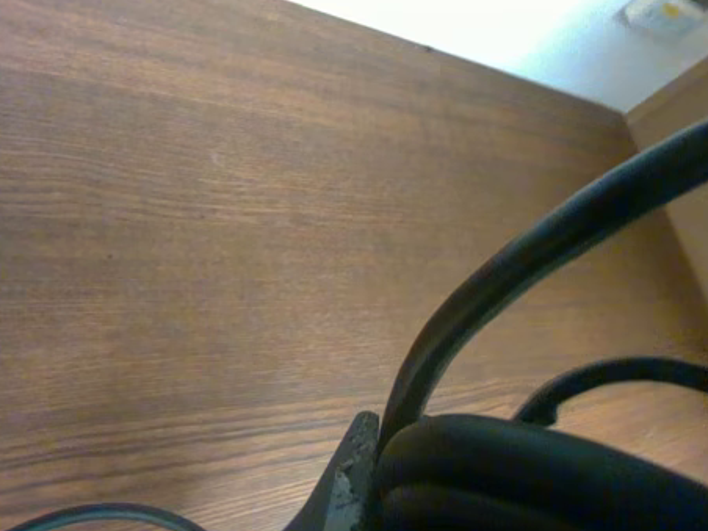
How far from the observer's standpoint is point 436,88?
0.575 metres

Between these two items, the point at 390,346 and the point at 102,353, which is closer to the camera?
the point at 102,353

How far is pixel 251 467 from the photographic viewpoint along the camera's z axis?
0.319 meters

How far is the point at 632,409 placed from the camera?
0.521 metres

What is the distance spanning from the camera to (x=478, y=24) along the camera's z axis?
22.93 inches

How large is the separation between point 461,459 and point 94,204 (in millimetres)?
334

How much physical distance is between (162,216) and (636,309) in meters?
0.547

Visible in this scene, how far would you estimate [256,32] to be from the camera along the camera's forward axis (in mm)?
468

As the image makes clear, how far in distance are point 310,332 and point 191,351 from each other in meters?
0.084

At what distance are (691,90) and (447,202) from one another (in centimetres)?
53.0

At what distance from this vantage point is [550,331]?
507mm

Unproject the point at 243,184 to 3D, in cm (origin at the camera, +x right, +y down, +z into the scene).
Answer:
(-8.3, -6.2, 39.8)

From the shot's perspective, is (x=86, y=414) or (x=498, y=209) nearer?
(x=86, y=414)

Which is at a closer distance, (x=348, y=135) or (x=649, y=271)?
(x=348, y=135)

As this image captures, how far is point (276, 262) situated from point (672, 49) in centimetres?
67.1

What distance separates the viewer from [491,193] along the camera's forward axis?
1.800ft

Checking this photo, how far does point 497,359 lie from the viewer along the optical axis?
0.454 metres

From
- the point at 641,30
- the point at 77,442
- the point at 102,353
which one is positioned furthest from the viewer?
the point at 641,30

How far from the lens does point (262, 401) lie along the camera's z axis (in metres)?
0.339

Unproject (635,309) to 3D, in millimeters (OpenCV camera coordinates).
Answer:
(351, 55, 602)

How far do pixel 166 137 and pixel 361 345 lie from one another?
0.210 meters

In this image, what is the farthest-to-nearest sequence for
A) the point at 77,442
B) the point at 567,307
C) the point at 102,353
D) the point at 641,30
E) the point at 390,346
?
the point at 641,30, the point at 567,307, the point at 390,346, the point at 102,353, the point at 77,442

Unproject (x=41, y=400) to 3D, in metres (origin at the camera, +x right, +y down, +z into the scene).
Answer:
(-0.164, 0.071, 0.284)
